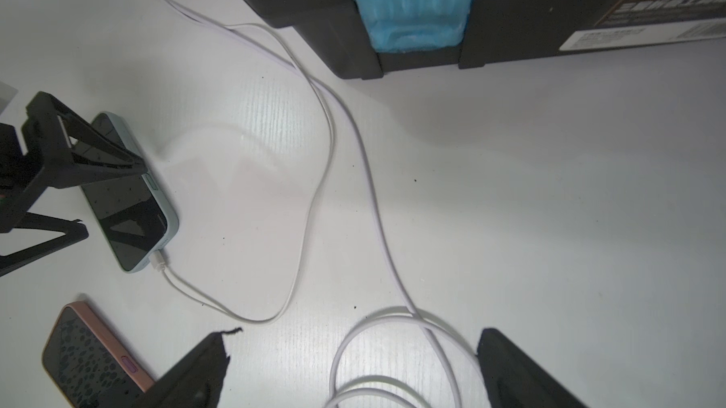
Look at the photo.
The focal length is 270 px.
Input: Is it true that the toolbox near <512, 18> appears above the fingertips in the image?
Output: Yes.
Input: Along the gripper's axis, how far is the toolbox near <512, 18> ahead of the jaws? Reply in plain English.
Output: In the gripper's forward direction, the gap from the tips to the toolbox near <512, 18> measures 9.7 cm.
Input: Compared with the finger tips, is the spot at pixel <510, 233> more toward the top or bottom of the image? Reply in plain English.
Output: The spot at pixel <510, 233> is closer to the top edge than the finger tips.
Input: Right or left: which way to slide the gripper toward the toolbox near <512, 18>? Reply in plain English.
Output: Relative to the gripper, the toolbox near <512, 18> is on the right.
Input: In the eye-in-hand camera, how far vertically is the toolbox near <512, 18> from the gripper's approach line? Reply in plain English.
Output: In the tool frame, the up-or-down offset from the tool line to the toolbox near <512, 18> is 10.1 cm up.
